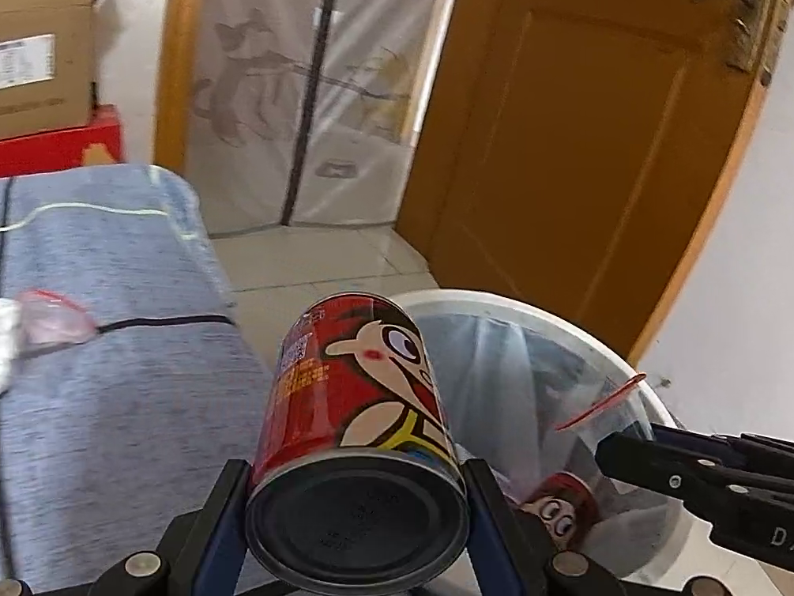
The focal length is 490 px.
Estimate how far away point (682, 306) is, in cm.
96.0
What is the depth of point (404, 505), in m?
0.100
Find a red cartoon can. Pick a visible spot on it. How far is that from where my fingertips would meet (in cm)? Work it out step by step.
Where the fingertips would meet: at (357, 469), depth ≈ 13.1 cm
Red cartoon can: at (357, 505), depth ≈ 10.0 cm
Ahead = object depth - fingertip depth = 10.0 - 13.1 = -3.1 cm
Right of the fingertips ≈ 0.0 cm
Down from the fingertips ≈ 0.0 cm
Straight-line distance = √(ahead² + right² + down²) = √((-3.1)² + 0.0² + 0.0²) = 3.1 cm
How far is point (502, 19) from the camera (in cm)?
101.4
